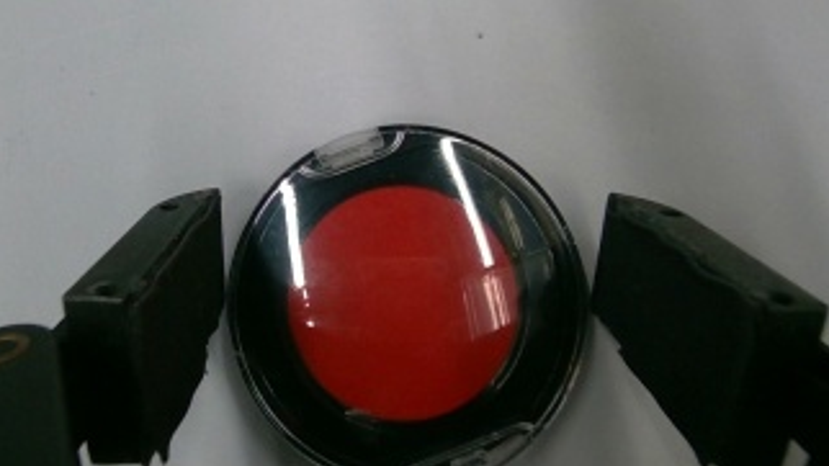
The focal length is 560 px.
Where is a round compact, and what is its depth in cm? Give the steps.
Location: (410, 281)
Edge pixels: (279, 178), (534, 433)
Apparent size = sqrt((534 - 279)^2 + (433 - 178)^2) = 361 px
Physical size: about 6.2 cm
Depth = focal length * physical size / apparent size = 560 * 6.2 / 361 = 9.6 cm
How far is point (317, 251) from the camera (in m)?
0.100
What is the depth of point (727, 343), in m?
0.063
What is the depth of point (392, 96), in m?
0.115
